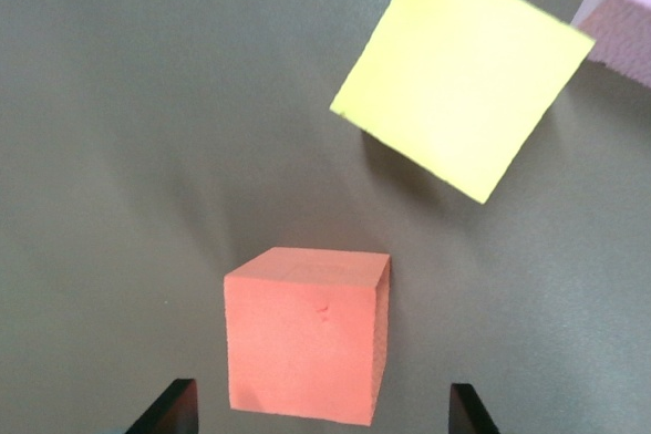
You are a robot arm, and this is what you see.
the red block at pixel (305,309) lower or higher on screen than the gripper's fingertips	Higher.
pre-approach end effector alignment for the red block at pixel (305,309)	Left: 0.8 cm; up: 3.6 cm.
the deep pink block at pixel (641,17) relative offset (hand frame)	Right: 10.2 cm; up: 13.6 cm; back: 1.7 cm.
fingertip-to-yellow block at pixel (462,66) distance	13.1 cm.
